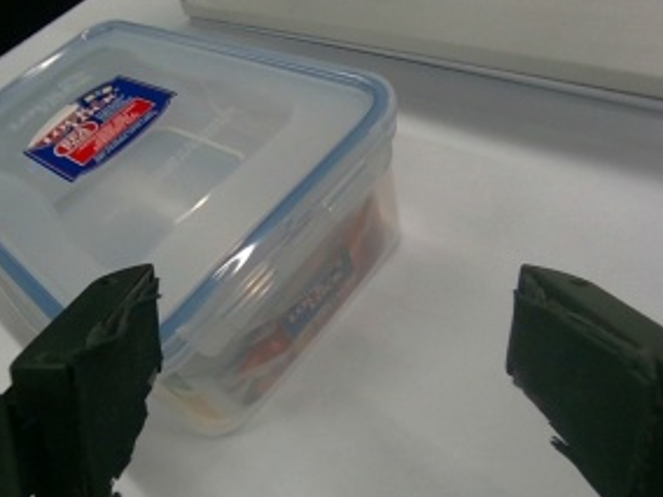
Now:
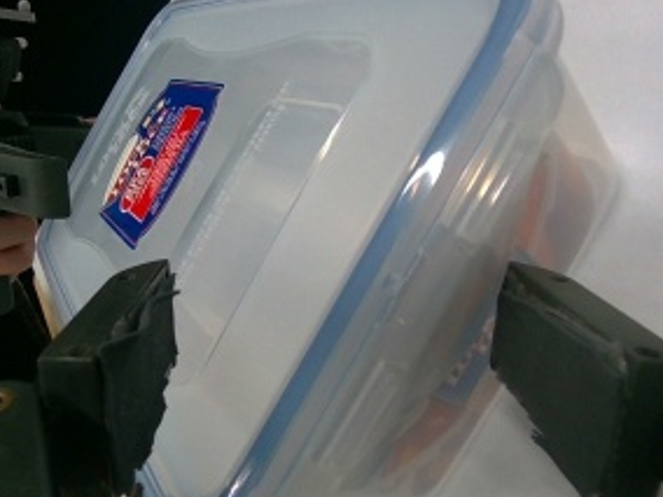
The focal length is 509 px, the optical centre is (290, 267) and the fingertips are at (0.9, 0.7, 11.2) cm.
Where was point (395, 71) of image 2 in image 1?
[307, 122]
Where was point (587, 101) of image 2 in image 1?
[395, 180]
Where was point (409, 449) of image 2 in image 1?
[255, 358]
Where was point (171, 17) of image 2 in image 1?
[114, 31]
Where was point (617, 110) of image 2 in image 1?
[405, 199]
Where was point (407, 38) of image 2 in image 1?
[317, 107]
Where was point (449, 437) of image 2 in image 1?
[277, 362]
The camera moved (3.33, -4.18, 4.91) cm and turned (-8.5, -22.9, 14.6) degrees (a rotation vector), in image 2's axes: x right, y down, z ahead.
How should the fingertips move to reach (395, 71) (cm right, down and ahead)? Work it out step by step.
In image 1: (307, 122)
Lens distortion: small
Without the rotation = (307, 122) rotated by (8.5, 22.9, -14.6) degrees = (475, -9)
Parallax in x = 475 − 395 = 80 px
Pixels from centre = 475 − 290 = 185 px
Depth = (focal length × move right − pixels from centre × move ahead) / parallax = (509 × 3.33 − 185 × 4.91) / 80 = (1694.97 − 908.35) / 80 = 786.62 / 80 = 9.8 cm
Right of the camera = (x − centre x) × depth / focal length = (395 − 290) × 9.8 / 509 = 2.0 cm
Down from the camera = (y − centre y) × depth / focal length = (71 − 267) × 9.8 / 509 = -3.8 cm
Offset = (right, down, depth) − fingertips = (2.0, -3.8, 9.8) − (0.9, 0.7, 11.2) = (1.1, -4.5, -1.4) cm
Between the fingers? no
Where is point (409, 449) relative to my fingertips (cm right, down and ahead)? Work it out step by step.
In image 1: (255, 358)
Lens distortion: small
Without the rotation = (255, 358) rotated by (8.5, 22.9, -14.6) degrees = (478, 264)
Parallax in y = 264 − 449 = -185 px
Pixels from centre = 264 − 267 = -3 px
Depth = (focal length × move down − pixels from centre × move ahead) / parallax = (509 × (-4.18) − (-3) × 4.91) / (-185) = (-2127.62 − (-14.73)) / (-185) = -2112.89 / (-185) = 11.4 cm
Right of the camera = (x − centre x) × depth / focal length = (409 − 290) × 11.4 / 509 = 2.7 cm
Down from the camera = (y − centre y) × depth / focal length = (449 − 267) × 11.4 / 509 = 4.1 cm
Offset = (right, down, depth) − fingertips = (2.7, 4.1, 11.4) − (0.9, 0.7, 11.2) = (1.8, 3.4, 0.2) cm
Between the fingers? no
